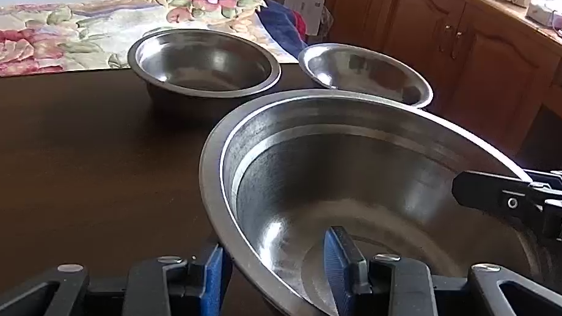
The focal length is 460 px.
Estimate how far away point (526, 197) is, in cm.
19.1
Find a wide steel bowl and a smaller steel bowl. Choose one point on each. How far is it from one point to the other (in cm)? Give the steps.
Wide steel bowl: pixel (301, 162), depth ≈ 22.4 cm
Smaller steel bowl: pixel (338, 66), depth ≈ 47.3 cm
Difference in the image plane ≈ 9.8 cm
Depth difference = 47.3 - 22.4 = 24.9 cm
Straight-line distance = √(difference in the image plane² + depth difference²) = √(9.8² + 24.9²) = 26.8 cm
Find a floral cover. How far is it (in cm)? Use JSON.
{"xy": [63, 38], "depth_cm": 105.7}
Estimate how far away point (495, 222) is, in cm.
20.8
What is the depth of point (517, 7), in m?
1.35
